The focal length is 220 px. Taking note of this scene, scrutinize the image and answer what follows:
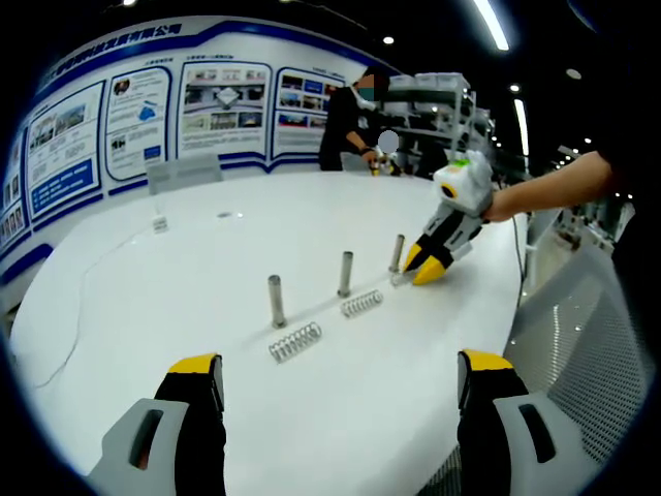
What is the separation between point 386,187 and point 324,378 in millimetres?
964

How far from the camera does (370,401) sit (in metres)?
0.15

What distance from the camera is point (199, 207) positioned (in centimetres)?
55.2

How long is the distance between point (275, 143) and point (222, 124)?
0.63m

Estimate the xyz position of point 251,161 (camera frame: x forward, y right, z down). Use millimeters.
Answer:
(2020, -891, -957)

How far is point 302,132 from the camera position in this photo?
221.8 cm

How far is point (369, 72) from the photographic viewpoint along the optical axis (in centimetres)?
110.7

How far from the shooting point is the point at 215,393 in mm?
68

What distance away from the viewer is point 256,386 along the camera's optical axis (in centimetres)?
14.8

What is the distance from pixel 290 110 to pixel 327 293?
242.2 cm

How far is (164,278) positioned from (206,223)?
8.70 inches

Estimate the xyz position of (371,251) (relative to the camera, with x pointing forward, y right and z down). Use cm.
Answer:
(38.2, 6.1, -0.3)

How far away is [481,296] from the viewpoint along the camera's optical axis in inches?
10.97

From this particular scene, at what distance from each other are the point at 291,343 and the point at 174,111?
7.326ft

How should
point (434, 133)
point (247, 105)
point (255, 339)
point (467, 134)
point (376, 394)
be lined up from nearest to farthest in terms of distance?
point (376, 394), point (255, 339), point (247, 105), point (434, 133), point (467, 134)

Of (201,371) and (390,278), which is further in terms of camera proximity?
(390,278)

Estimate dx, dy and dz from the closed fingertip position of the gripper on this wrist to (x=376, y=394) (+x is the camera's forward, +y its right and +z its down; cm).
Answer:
(3.7, 2.9, 5.8)

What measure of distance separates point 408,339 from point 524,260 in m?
0.46

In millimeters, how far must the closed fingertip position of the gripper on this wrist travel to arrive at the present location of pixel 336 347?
87

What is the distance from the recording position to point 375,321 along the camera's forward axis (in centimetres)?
23.1

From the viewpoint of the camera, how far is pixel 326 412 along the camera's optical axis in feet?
0.45

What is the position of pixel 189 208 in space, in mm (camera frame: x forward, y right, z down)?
(548, -449, -138)

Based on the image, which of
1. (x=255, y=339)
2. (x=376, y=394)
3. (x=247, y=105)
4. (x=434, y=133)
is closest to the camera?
(x=376, y=394)

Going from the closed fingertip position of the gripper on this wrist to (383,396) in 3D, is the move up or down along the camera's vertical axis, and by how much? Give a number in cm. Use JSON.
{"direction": "down", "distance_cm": 6.0}

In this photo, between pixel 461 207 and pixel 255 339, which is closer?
pixel 255 339

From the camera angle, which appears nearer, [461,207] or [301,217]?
[461,207]

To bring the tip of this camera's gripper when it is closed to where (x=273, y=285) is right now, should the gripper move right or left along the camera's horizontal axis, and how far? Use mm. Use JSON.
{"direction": "left", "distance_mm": 60}
